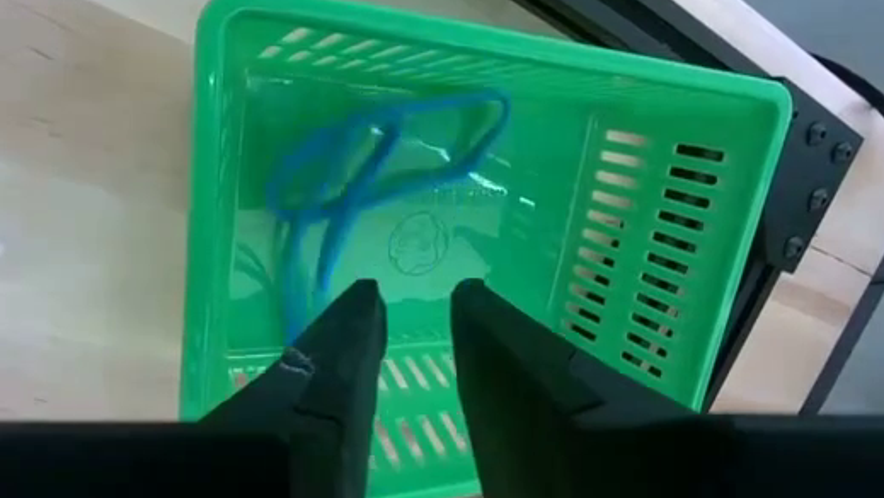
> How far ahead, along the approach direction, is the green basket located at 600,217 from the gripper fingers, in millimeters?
about 86 mm
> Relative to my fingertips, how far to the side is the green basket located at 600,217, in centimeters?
right by 6.9 cm
